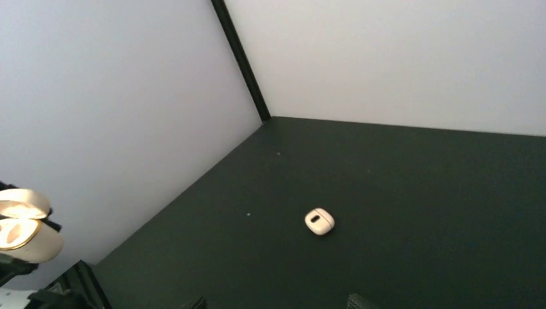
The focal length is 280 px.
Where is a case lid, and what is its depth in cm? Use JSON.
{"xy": [23, 204], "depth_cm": 18.8}
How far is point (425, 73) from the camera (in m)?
0.59
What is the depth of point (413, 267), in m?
0.41
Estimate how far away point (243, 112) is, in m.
0.99
